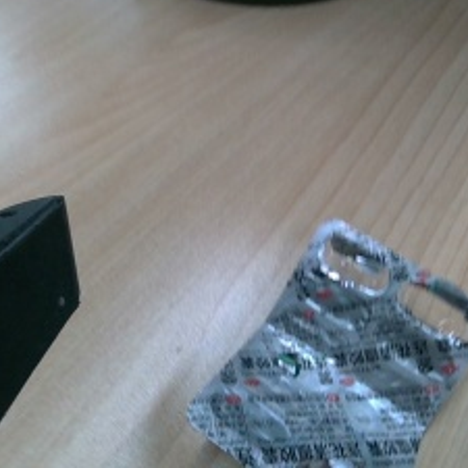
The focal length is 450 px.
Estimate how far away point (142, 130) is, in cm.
19.8
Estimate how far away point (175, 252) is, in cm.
16.5
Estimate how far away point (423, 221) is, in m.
0.175
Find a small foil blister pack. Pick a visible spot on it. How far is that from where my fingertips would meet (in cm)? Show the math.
Where the fingertips would meet: pixel (309, 244), depth: about 11.2 cm
Small foil blister pack: pixel (325, 398), depth: about 12.8 cm
Forward = object depth - fingertip depth = 12.8 - 11.2 = 1.6 cm
Right of the fingertips: about 0.6 cm
Down from the fingertips: about 4.5 cm
Distance = sqrt(forward^2 + right^2 + down^2) = sqrt(1.6^2 + 0.6^2 + 4.5^2) = 4.8 cm
